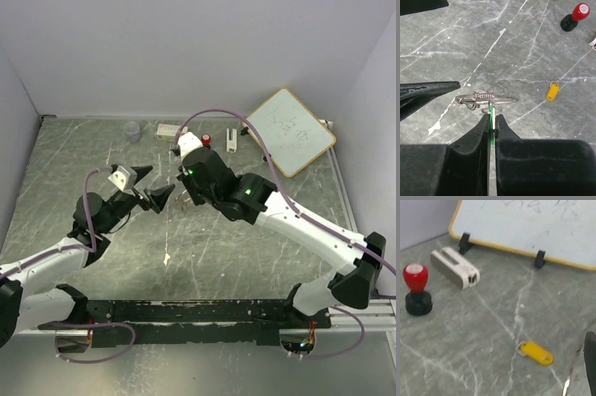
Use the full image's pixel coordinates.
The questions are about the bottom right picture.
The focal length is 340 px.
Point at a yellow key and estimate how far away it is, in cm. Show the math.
Location: (536, 352)
Edges: (520, 344), (552, 361)
Size in pixels = √((552 - 520)² + (361 - 344)²) = 36 px
Actual size ≈ 5.0 cm
Depth = focal length × actual size / size in pixels = 340 × 5.0 / 36 = 47.2 cm
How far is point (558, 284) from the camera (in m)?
0.599
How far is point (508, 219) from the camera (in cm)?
65.2
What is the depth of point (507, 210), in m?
0.658
